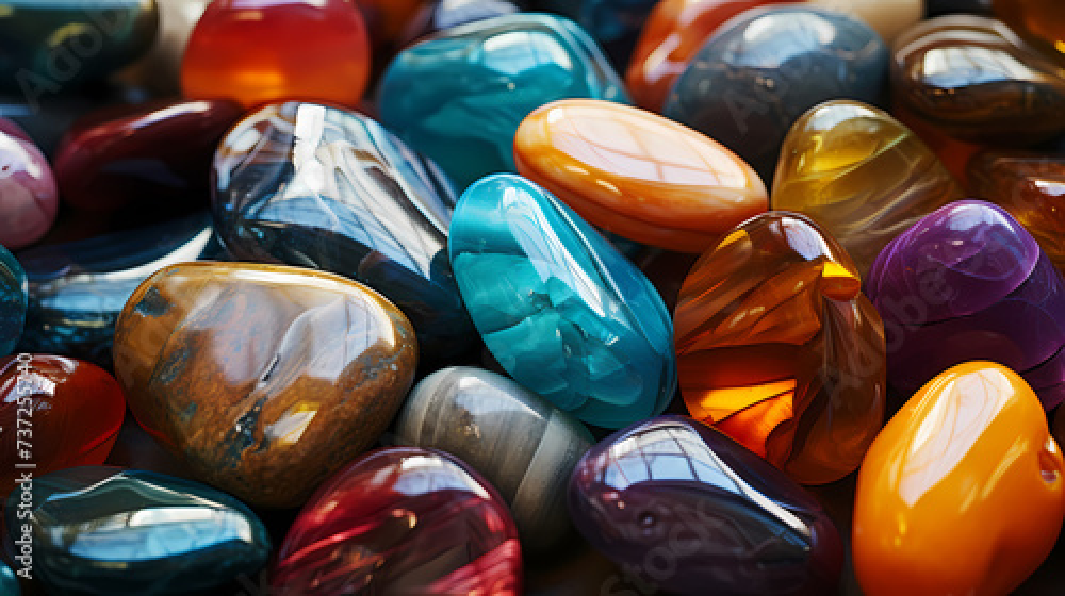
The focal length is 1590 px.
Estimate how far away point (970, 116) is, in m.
0.175
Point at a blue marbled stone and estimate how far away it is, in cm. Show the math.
Location: (343, 211)
Opposite edges: (231, 130), (476, 335)
Size in the image = sqrt((476 - 231)^2 + (335 - 130)^2) = 319 px
Actual size ≈ 3.3 cm
Distance from the camera = focal length * actual size / size in the image = 1590 * 3.3 / 319 = 16.4 cm
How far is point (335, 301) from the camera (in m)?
0.151
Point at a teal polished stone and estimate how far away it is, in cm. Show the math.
Location: (561, 305)
Opposite edges: (465, 192), (657, 414)
Size in the image = sqrt((657 - 465)^2 + (414 - 192)^2) = 294 px
Actual size ≈ 2.8 cm
Distance from the camera = focal length * actual size / size in the image = 1590 * 2.8 / 294 = 15.1 cm
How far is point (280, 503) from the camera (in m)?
0.148
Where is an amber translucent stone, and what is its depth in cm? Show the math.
Location: (782, 348)
Opposite edges: (740, 226), (829, 479)
Size in the image = sqrt((829 - 740)^2 + (479 - 226)^2) = 268 px
Actual size ≈ 2.5 cm
Distance from the camera = focal length * actual size / size in the image = 1590 * 2.5 / 268 = 14.8 cm
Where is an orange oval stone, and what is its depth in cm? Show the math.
Location: (637, 173)
Opposite edges: (518, 133), (763, 211)
Size in the image = sqrt((763 - 518)^2 + (211 - 133)^2) = 257 px
Actual size ≈ 2.6 cm
Distance from the camera = focal length * actual size / size in the image = 1590 * 2.6 / 257 = 16.1 cm
